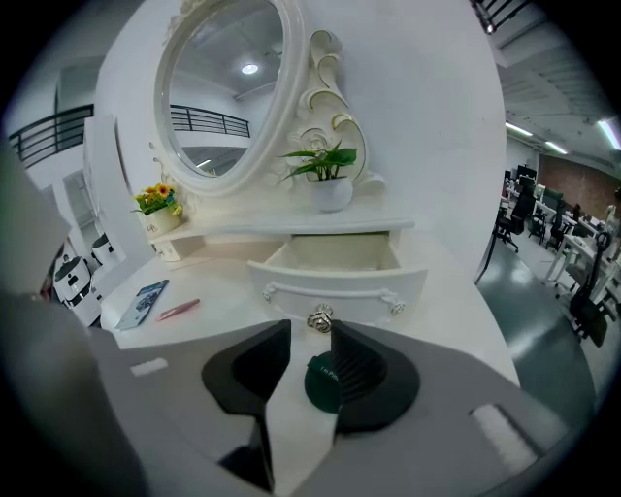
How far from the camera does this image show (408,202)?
248 mm

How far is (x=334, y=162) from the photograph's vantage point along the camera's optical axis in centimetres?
15.0

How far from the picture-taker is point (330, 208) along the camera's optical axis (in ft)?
0.617

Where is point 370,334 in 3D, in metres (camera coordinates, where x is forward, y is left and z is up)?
(0.077, -0.036, -0.053)

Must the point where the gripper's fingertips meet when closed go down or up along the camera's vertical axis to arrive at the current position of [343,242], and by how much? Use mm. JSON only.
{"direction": "up", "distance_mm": 60}

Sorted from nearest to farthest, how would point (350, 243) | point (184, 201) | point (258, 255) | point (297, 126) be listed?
point (350, 243) < point (297, 126) < point (258, 255) < point (184, 201)

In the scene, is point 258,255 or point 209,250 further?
point 209,250

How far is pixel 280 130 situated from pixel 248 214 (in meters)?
0.175

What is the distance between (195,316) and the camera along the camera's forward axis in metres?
0.184

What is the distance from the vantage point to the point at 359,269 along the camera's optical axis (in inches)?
8.04

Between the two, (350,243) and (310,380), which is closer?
(310,380)

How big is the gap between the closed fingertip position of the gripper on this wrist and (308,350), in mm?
64

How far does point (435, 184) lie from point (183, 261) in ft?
2.142

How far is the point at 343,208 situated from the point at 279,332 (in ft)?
0.548

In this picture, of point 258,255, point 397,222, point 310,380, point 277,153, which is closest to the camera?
point 310,380

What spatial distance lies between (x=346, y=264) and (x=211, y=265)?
0.309 metres

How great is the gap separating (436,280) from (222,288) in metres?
0.355

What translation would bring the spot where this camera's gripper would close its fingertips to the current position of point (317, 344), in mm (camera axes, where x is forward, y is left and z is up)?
(35, -15, -52)

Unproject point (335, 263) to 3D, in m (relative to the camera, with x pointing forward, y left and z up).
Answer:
(0.209, -0.036, -0.024)

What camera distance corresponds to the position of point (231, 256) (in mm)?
329

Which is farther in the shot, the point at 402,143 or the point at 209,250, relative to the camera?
the point at 209,250

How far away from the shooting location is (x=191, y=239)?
38.6cm

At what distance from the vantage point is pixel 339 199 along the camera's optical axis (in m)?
0.178

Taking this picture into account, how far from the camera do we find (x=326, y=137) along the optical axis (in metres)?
0.208

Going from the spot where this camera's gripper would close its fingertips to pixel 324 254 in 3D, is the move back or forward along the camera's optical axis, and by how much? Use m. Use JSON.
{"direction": "forward", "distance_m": 0.099}

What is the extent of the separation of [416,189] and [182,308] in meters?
0.469

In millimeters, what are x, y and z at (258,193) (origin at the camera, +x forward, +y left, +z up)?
(309, 118, 121)
